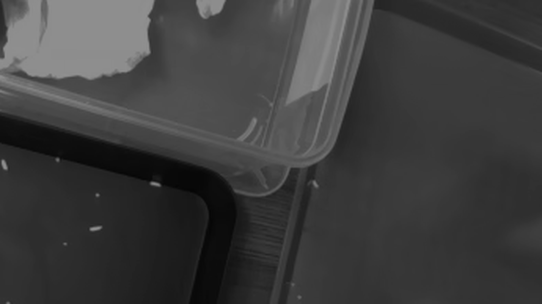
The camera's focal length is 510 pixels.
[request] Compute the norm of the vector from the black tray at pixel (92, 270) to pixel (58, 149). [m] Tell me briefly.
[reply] Estimated: 0.074 meters.
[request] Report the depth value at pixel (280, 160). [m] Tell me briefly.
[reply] Close to 0.238 meters.
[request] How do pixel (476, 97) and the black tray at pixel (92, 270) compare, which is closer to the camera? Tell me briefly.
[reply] That's the black tray at pixel (92, 270).
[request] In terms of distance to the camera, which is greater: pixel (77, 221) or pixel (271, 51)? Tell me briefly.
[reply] That would be pixel (271, 51).
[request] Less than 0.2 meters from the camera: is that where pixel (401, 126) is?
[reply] No.
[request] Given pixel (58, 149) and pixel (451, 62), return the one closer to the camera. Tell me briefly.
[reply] That would be pixel (58, 149).
